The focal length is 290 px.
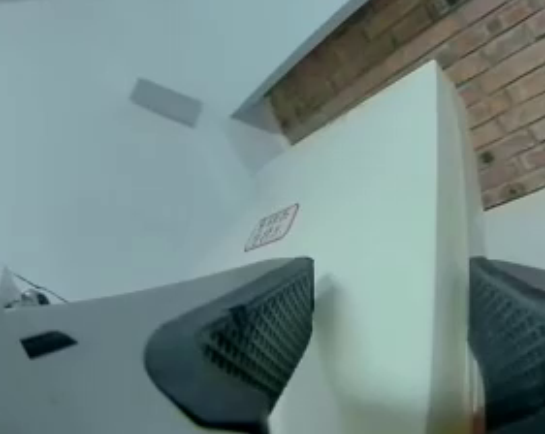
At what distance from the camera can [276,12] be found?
692 mm

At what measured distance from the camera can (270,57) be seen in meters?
0.794

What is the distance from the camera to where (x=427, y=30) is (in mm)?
509

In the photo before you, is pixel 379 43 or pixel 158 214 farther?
pixel 158 214

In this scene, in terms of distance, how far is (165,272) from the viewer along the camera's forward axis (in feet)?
2.978

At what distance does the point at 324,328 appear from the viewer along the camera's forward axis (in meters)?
0.127

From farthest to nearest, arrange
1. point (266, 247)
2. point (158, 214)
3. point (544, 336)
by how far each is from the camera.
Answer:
point (158, 214) → point (266, 247) → point (544, 336)

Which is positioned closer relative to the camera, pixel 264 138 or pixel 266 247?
pixel 266 247

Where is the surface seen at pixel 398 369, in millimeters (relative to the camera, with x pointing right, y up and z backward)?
(37, -53, -93)

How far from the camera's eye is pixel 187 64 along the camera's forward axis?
3.366ft

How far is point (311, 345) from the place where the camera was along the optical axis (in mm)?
129

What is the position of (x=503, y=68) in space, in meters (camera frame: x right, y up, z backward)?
(0.487, 0.297, -0.438)

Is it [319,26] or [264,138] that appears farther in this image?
[264,138]

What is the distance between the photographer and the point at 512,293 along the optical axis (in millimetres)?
70

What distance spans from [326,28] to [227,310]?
74.8 centimetres

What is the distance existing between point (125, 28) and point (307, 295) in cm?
123.7

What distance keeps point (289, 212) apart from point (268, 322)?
88 millimetres

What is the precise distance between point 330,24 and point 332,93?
0.216m

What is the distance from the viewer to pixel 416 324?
95 mm

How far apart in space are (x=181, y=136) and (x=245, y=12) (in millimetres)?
446

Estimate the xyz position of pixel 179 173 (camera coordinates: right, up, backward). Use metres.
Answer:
(-0.293, 0.125, -0.965)

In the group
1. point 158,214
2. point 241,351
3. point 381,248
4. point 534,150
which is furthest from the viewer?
point 158,214

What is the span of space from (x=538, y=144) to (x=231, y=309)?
741 mm
